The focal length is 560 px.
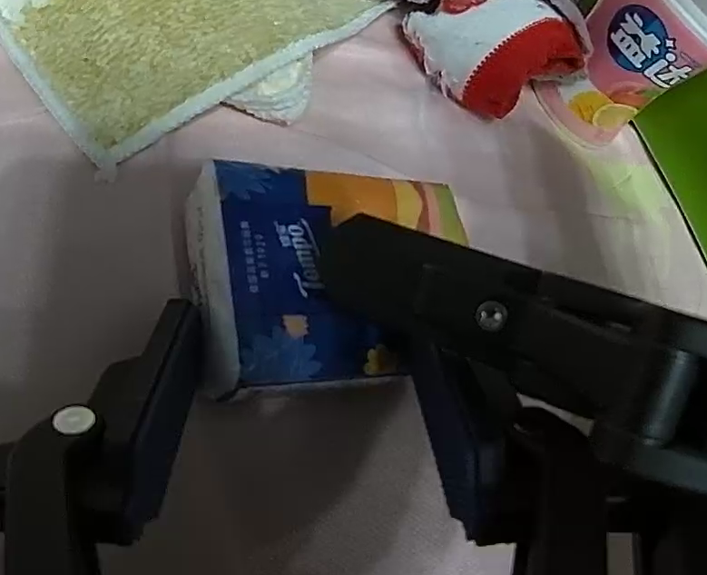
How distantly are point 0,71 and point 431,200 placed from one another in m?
0.120

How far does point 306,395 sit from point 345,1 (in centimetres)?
13.8

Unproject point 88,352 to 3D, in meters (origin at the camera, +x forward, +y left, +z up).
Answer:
(0.113, 0.057, -0.016)

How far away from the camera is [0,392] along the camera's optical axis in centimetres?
9.9

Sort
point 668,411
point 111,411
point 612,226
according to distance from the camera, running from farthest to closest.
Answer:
point 612,226
point 111,411
point 668,411

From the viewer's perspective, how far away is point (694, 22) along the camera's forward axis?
0.173 meters

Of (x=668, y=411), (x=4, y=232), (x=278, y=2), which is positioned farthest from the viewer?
(x=278, y=2)

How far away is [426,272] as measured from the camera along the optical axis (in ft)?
0.278

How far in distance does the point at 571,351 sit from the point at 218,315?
0.218 feet

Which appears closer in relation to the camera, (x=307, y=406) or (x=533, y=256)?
(x=307, y=406)

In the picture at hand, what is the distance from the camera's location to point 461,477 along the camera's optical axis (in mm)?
77

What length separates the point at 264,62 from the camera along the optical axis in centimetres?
14.9

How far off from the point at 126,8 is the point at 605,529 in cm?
15.5

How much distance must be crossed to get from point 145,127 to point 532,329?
0.110 meters

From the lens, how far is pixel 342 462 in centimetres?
13.4

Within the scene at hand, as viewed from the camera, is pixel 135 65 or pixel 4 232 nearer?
pixel 4 232

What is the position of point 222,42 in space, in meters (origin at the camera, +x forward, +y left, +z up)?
(0.141, 0.036, 0.068)

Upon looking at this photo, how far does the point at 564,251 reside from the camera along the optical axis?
20.9 centimetres

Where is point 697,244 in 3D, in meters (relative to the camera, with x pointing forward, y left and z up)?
(0.268, -0.192, 0.014)

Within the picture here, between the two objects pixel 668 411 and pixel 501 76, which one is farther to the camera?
pixel 501 76

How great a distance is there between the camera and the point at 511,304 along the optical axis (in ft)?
0.242

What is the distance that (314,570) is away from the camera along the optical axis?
12.1 centimetres
